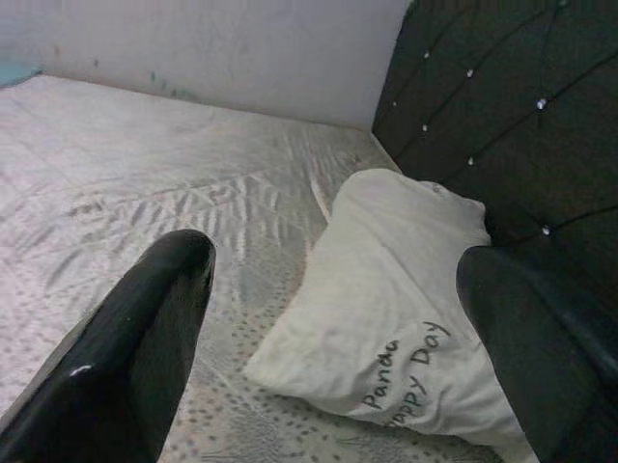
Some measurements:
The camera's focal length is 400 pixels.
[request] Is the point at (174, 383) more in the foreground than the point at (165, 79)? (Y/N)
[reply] Y
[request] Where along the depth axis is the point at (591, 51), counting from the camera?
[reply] Roughly 0.672 meters.
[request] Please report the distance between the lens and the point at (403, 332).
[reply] About 0.477 meters.
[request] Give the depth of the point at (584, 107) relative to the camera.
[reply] 0.671 meters from the camera.
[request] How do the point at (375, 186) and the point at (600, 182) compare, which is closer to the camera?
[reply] The point at (600, 182) is nearer.
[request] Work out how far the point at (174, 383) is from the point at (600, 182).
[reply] Estimated: 0.746 meters.
